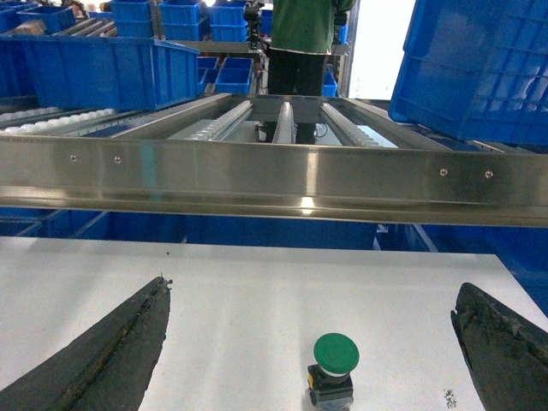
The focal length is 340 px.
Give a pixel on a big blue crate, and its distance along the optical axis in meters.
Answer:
(479, 69), 0.442 meters

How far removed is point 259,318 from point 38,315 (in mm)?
260

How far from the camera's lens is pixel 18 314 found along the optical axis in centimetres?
40.1

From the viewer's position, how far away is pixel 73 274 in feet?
1.519

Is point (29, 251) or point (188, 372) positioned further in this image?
point (29, 251)

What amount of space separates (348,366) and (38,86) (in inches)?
40.39

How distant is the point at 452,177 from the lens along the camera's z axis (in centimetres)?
40.6

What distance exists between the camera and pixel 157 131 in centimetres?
81.1

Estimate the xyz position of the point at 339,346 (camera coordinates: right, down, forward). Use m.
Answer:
(0.051, 0.114, 0.288)

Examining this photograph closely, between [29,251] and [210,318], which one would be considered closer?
[210,318]

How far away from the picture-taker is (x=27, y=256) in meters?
0.493

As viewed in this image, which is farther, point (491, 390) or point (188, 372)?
point (188, 372)

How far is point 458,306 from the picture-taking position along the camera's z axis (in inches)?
3.88

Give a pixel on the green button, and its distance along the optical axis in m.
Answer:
(334, 371), 0.275 m

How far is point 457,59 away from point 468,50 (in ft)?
0.067

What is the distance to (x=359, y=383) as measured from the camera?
338 mm

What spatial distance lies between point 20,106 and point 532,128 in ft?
3.621

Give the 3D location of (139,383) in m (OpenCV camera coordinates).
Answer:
(-0.035, 0.043, 0.086)

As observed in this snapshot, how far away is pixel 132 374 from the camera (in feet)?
0.264
